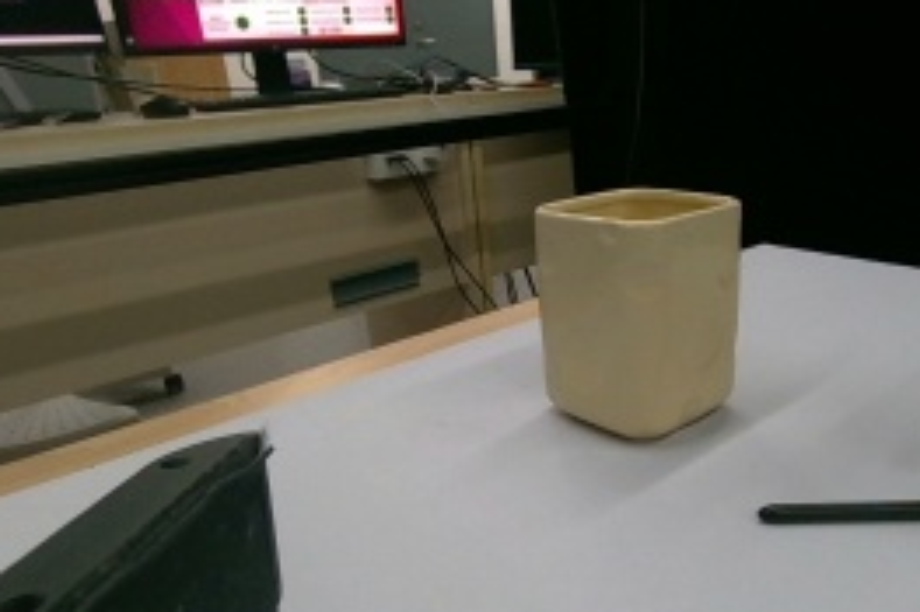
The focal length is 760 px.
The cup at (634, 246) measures 0.097 m across.
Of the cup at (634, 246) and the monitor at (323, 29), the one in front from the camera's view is the cup.
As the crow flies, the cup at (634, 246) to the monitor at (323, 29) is 1.719 m.
